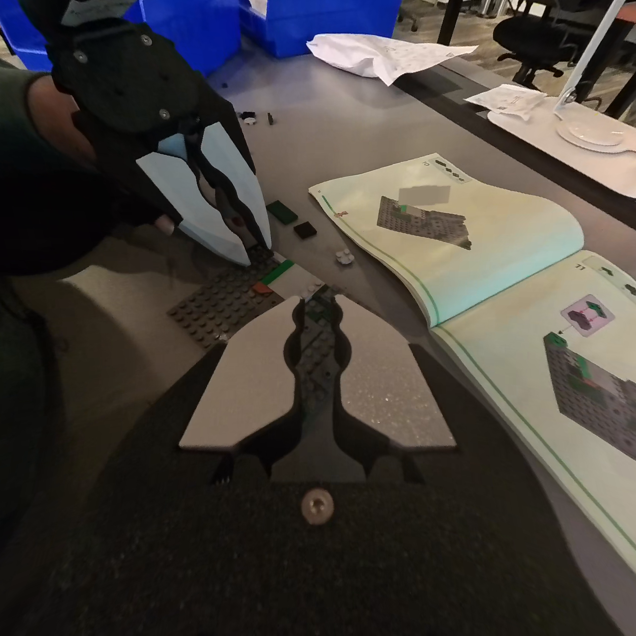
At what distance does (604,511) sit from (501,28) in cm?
253.5

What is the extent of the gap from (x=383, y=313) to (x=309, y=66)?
1.742 feet

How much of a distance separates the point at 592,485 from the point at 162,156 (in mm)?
314

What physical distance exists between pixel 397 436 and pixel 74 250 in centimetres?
28.8

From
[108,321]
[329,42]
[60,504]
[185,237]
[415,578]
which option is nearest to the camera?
[415,578]

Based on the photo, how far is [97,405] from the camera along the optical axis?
165mm

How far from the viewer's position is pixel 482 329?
0.636 ft

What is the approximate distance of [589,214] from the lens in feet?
0.892

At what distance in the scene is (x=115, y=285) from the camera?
0.214 meters

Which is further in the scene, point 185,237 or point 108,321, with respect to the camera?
point 185,237

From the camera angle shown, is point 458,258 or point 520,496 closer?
point 520,496

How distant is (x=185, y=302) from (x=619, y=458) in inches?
11.39

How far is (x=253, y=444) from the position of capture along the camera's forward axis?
6.5cm

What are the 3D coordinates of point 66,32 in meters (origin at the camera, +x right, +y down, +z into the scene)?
(-0.134, -0.152, 0.142)

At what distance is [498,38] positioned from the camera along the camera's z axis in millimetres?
1631

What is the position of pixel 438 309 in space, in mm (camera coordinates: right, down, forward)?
(85, -6, 191)

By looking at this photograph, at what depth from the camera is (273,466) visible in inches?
5.90

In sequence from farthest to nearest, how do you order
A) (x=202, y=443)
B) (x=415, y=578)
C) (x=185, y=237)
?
(x=185, y=237) → (x=202, y=443) → (x=415, y=578)

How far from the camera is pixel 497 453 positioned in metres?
0.062

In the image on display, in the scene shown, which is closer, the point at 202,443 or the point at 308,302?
the point at 202,443

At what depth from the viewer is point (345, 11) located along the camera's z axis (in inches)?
19.23

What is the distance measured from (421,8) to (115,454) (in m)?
5.683

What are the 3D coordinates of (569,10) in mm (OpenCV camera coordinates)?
(1035, -1270, 1109)
